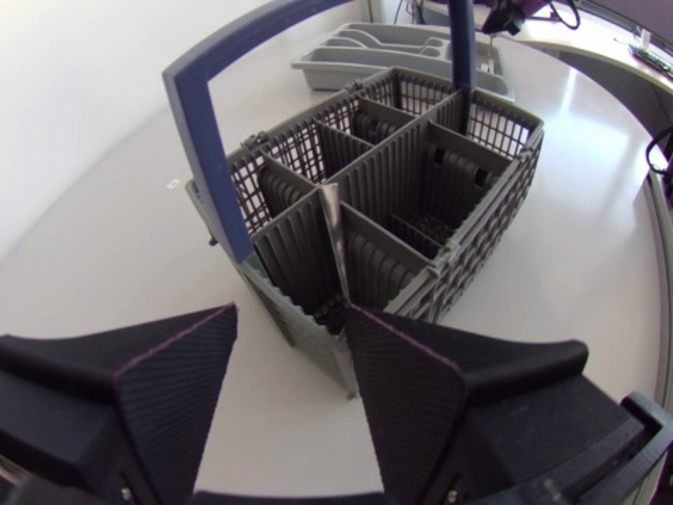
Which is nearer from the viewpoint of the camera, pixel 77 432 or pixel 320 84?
pixel 77 432

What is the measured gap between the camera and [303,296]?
22.6 centimetres

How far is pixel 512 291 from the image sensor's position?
9.56 inches

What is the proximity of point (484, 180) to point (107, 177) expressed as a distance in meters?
0.553

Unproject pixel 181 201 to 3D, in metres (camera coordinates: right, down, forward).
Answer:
(-0.193, -0.063, 0.360)

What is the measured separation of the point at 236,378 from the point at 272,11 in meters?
0.240

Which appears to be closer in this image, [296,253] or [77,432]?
[77,432]

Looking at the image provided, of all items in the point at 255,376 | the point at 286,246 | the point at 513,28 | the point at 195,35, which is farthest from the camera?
the point at 195,35

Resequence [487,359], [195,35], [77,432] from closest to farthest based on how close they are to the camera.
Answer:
1. [77,432]
2. [487,359]
3. [195,35]

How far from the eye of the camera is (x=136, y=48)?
44.8 centimetres

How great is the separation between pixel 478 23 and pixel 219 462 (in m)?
1.177

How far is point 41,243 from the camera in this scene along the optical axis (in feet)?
1.162

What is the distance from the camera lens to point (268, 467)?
18.2 centimetres

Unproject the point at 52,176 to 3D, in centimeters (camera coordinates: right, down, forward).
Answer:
(-52.3, -13.5, 40.3)

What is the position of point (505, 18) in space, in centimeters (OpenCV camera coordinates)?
(26.0, -31.9, 31.6)

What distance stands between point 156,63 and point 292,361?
64.8 centimetres

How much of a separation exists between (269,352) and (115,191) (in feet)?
1.228

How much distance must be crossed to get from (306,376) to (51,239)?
1.516 feet

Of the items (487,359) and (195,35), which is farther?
(195,35)

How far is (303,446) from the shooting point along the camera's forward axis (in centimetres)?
19.1

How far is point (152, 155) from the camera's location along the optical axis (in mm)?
446

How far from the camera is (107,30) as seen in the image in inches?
14.66

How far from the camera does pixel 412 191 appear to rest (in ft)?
0.831
